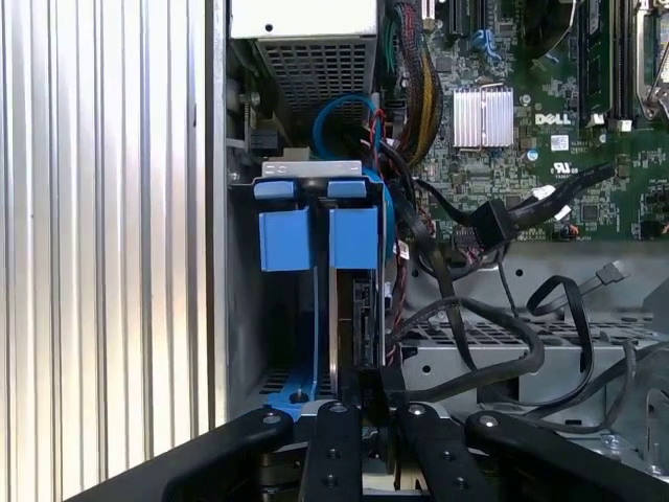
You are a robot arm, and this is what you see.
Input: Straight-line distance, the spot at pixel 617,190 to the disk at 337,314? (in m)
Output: As the crow flies, the spot at pixel 617,190 to the disk at 337,314 is 0.254 m.
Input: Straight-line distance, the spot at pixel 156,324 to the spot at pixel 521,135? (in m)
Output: As the crow flies, the spot at pixel 156,324 to the spot at pixel 521,135 is 0.328 m.
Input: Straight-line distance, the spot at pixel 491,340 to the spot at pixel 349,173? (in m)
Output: As the crow flies, the spot at pixel 491,340 to the spot at pixel 349,173 is 0.144 m.
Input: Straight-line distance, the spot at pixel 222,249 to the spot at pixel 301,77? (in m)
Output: As the crow flies, the spot at pixel 222,249 to the spot at pixel 301,77 is 0.100 m.
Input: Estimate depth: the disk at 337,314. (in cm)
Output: The disk at 337,314 sits 18.7 cm from the camera.
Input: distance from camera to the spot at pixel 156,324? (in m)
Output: The z-distance from the camera to the spot at pixel 156,324 is 0.346 m.
